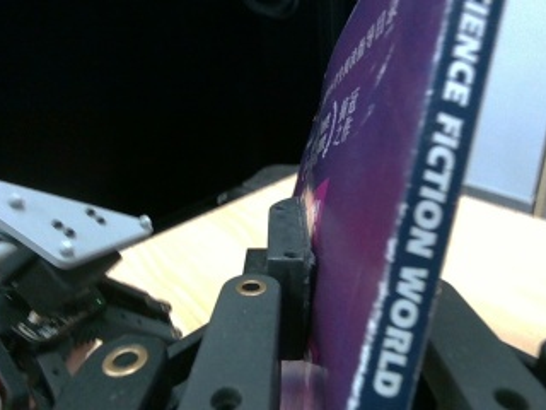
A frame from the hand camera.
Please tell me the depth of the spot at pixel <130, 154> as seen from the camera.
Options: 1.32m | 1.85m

1.32m

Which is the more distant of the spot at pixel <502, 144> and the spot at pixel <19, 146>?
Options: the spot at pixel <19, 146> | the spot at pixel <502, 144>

the spot at pixel <502, 144>

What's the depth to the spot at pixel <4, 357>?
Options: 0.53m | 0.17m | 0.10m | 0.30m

0.17m

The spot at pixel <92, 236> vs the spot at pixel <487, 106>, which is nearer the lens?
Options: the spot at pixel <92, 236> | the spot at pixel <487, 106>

the spot at pixel <92, 236>

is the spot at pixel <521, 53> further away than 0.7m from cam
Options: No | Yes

Yes

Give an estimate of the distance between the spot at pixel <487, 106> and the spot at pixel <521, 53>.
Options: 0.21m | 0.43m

0.21m

